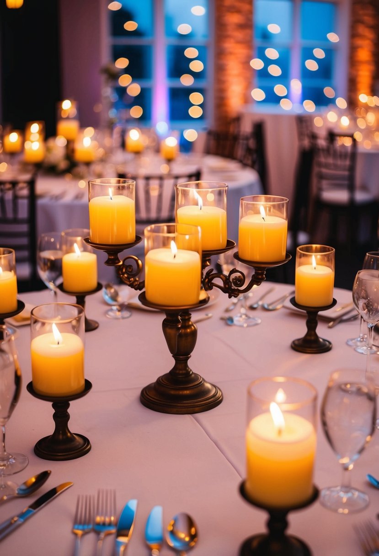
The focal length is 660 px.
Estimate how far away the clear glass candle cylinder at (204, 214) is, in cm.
126.9
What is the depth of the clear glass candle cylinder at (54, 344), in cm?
103.2
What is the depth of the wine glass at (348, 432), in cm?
87.7
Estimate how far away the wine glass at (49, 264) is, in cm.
175.1
